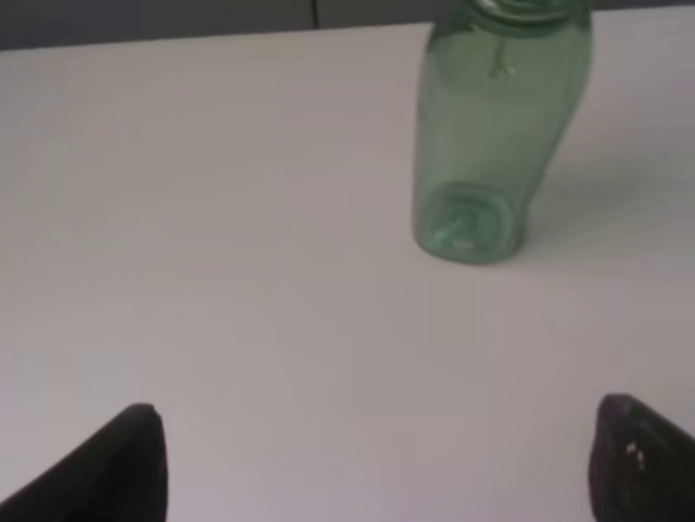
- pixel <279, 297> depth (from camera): 36.9 centimeters
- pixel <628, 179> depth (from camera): 38.9 centimeters
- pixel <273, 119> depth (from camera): 44.7 centimeters
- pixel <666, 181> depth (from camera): 38.6 centimeters
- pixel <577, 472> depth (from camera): 28.4 centimeters
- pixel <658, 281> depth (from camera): 35.5 centimeters
